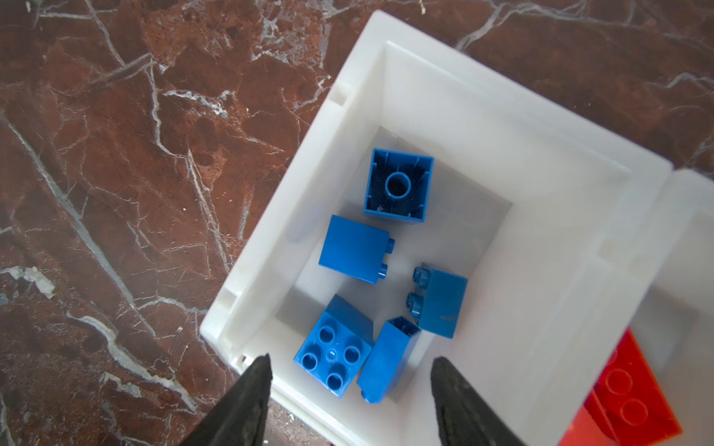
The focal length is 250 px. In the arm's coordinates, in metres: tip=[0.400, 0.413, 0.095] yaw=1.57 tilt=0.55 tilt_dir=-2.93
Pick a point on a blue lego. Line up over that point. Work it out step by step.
Blue lego: at (333, 354)
Going straight down, the gripper lands at: (355, 329)
Error right in the picture ~ -0.012 m
Error up in the picture ~ -0.011 m
Picture right, in the arm's axes = (cos(yaw), sin(yaw)) = (cos(1.57), sin(1.57)) = (0.001, 1.000)
Picture up, in the arm's axes = (-sin(yaw), cos(yaw)) = (-1.000, 0.001)
Move = error right * picture right + error up * picture up = -0.012 * (0.001, 1.000) + (-0.011) * (-1.000, 0.001) = (0.011, -0.012) m
New position = tip + move = (0.400, 0.413) + (0.011, -0.012) = (0.411, 0.401) m
Length of the move = sqrt(0.011**2 + (-0.012)**2) = 0.016 m
Lined up before the move (within 0.02 m)? 0.016 < 0.02, so yes
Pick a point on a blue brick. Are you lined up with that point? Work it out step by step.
Blue brick: at (400, 172)
Going straight down, the gripper lands at: (355, 329)
Error right in the picture ~ 0.024 m
Error up in the picture ~ 0.078 m
Picture right, in the arm's axes = (cos(yaw), sin(yaw)) = (cos(1.57), sin(1.57)) = (0.001, 1.000)
Picture up, in the arm's axes = (-sin(yaw), cos(yaw)) = (-1.000, 0.001)
Move = error right * picture right + error up * picture up = 0.024 * (0.001, 1.000) + 0.078 * (-1.000, 0.001) = (-0.078, 0.024) m
New position = tip + move = (0.400, 0.413) + (-0.078, 0.024) = (0.322, 0.437) m
Length of the move = sqrt((-0.078)**2 + 0.024**2) = 0.082 m
Lined up (within 0.02 m)? 0.082 >= 0.02, so no
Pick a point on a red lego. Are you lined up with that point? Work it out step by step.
Red lego: at (626, 403)
Going straight down, the gripper lands at: (355, 329)
Error right in the picture ~ 0.142 m
Error up in the picture ~ -0.037 m
Picture right, in the arm's axes = (cos(yaw), sin(yaw)) = (cos(1.57), sin(1.57)) = (0.001, 1.000)
Picture up, in the arm's axes = (-sin(yaw), cos(yaw)) = (-1.000, 0.001)
Move = error right * picture right + error up * picture up = 0.142 * (0.001, 1.000) + (-0.037) * (-1.000, 0.001) = (0.037, 0.142) m
New position = tip + move = (0.400, 0.413) + (0.037, 0.142) = (0.437, 0.555) m
Length of the move = sqrt(0.037**2 + 0.142**2) = 0.147 m
Lined up (within 0.02 m)? 0.147 >= 0.02, so no
